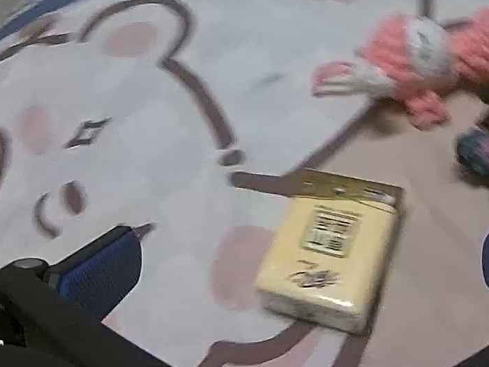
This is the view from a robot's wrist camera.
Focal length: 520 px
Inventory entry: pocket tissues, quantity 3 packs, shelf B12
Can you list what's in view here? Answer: There is a small packet with dark printed characters, a pink and white knitted-looking item, part of a dark bluish object at the right edge, a cartoon-print cloth, and parts of a black and blue gripper.
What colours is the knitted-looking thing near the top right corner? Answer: Pink and white
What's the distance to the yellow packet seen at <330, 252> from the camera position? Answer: 0.236 m
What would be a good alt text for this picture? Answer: A slightly blurry view from a gripper over a cartoon-print cloth with a small wrapped packet and a knitted-looking item lying on it.
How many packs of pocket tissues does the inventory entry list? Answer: 3 packs
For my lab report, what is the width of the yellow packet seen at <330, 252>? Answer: 0.057 m
